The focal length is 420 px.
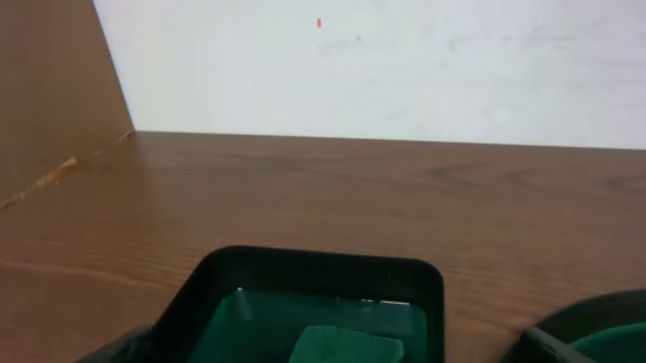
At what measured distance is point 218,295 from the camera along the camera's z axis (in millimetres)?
345

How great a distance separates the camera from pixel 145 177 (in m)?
0.582

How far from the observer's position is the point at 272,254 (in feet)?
1.106

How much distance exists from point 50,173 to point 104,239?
23.1 centimetres

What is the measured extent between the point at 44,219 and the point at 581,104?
2.272 ft

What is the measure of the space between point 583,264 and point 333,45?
1.373 ft

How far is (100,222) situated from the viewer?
484 millimetres

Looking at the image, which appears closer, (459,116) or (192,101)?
(459,116)

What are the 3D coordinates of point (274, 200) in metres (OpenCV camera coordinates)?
(-0.057, 0.023, 0.493)

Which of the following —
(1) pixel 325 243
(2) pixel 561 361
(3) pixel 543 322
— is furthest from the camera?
(1) pixel 325 243

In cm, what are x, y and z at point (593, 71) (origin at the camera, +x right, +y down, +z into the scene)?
(34.8, -14.2, 52.6)

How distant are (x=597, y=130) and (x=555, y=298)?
1.147ft

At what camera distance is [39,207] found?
53.0 centimetres

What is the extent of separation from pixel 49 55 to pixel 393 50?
48.0 cm

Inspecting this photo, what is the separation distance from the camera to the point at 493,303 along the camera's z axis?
0.319 metres

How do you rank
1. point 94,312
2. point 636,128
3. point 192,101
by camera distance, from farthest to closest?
1. point 192,101
2. point 636,128
3. point 94,312

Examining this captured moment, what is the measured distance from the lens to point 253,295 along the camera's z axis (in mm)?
349

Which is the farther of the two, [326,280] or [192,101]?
[192,101]

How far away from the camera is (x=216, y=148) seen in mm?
658

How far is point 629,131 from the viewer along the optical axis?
549mm

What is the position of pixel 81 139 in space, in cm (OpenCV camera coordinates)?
(-37.2, -6.5, 65.7)

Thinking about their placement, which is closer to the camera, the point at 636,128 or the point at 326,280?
the point at 326,280

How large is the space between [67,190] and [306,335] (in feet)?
1.485
